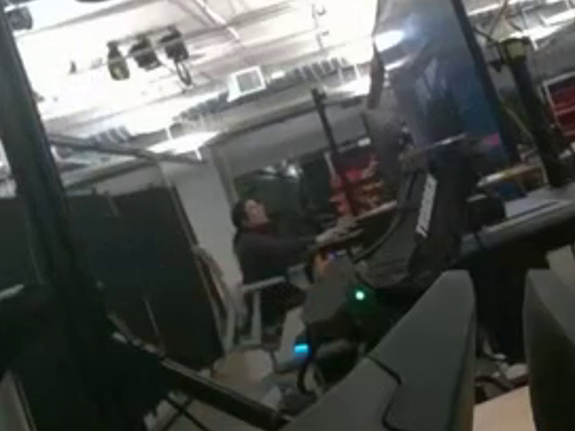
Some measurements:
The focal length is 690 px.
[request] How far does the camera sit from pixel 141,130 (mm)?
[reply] About 4739 mm.
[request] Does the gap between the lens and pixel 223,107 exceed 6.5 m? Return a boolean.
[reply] False
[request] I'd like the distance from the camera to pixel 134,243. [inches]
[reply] 195.3 in, roughly.
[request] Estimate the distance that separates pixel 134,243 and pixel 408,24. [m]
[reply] The distance is about 3.848 m.
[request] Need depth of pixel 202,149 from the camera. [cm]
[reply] It's roughly 492.9 cm from the lens.
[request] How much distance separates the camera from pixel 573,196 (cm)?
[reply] The camera is 130.1 cm from pixel 573,196.
